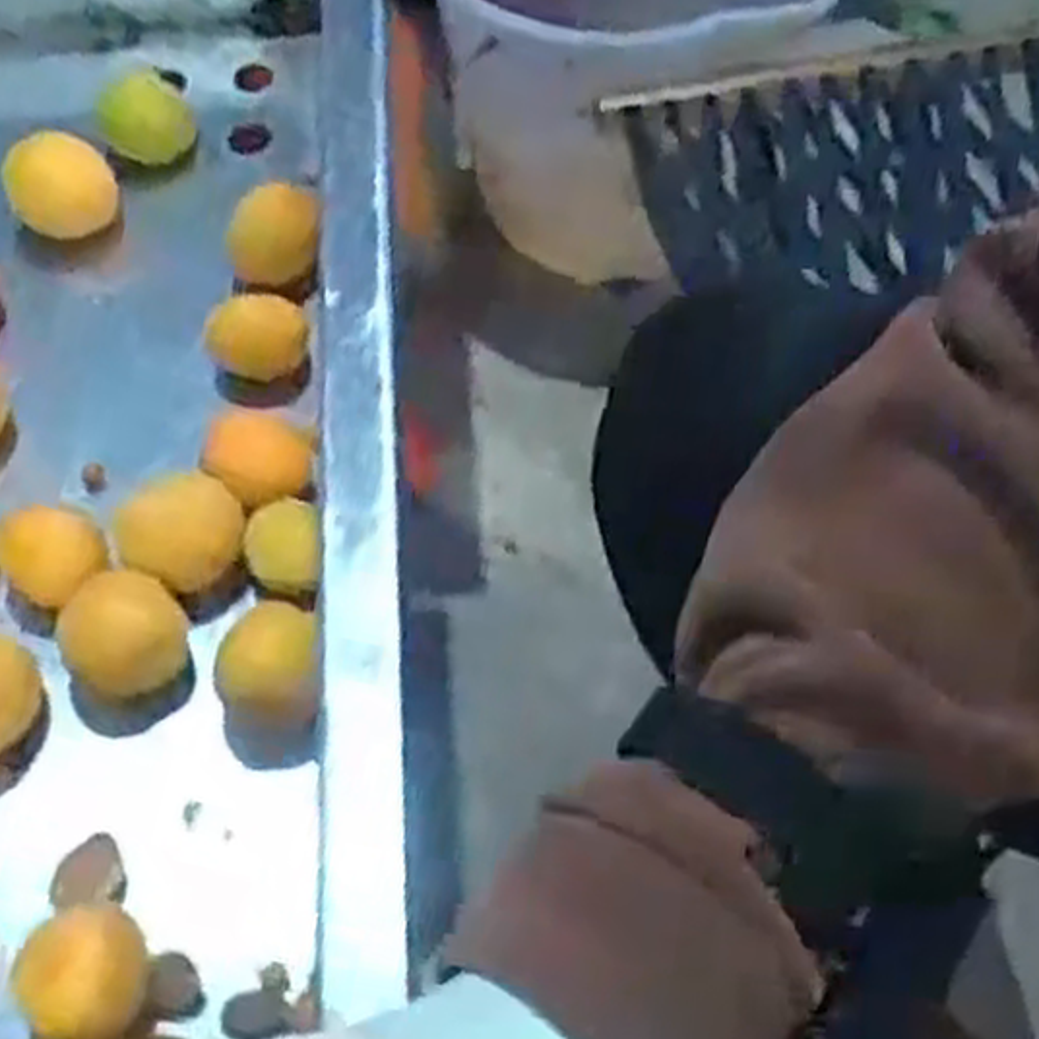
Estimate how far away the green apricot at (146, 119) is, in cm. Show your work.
Opposite edges: (146, 68), (146, 170)
Actual size: about 4.4 cm
Apparent size = 170 - 68 = 102 px
Focal length: about 1460 px
Distance = focal length * actual size / apparent size = 1460 * 4.4 / 102 = 63.0 cm
